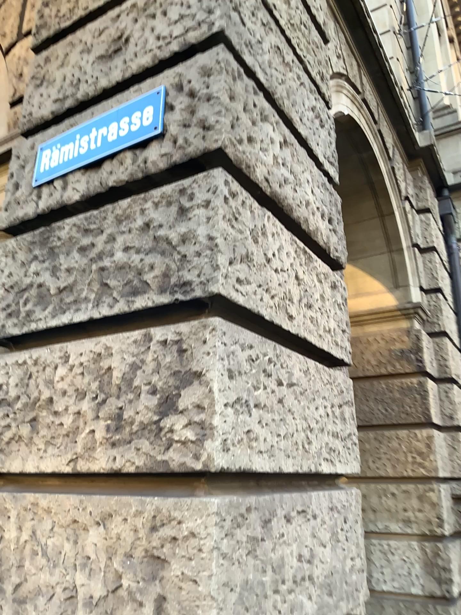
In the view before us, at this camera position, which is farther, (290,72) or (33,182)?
(290,72)

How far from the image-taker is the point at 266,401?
169cm

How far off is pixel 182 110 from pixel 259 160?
34 centimetres

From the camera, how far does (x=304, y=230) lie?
2268 mm

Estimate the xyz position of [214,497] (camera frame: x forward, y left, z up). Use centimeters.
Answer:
(140, 4, -54)

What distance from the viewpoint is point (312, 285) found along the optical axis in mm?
2234

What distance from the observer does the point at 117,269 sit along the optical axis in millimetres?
1780

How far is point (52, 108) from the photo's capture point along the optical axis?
232 centimetres

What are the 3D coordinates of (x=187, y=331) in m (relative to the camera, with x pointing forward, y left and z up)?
(1.56, 0.13, -0.09)

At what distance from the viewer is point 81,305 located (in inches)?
72.3

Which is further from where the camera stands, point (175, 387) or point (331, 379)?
point (331, 379)

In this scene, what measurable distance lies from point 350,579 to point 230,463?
0.99m

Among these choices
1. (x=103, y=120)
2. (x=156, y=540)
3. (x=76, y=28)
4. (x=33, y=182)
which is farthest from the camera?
(x=76, y=28)

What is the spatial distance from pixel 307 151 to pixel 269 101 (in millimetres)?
404

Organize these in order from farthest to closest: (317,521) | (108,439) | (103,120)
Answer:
(103,120) > (317,521) > (108,439)

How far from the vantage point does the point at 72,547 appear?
61.2 inches

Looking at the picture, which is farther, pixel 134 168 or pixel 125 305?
pixel 134 168

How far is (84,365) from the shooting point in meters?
1.74

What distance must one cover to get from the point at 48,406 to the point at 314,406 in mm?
1005

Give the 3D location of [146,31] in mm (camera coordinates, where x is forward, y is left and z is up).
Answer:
(2096, 341, 1108)

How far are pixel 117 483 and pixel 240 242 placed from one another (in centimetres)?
89

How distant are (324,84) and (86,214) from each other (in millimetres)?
1800

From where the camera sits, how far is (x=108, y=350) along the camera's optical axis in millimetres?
1694
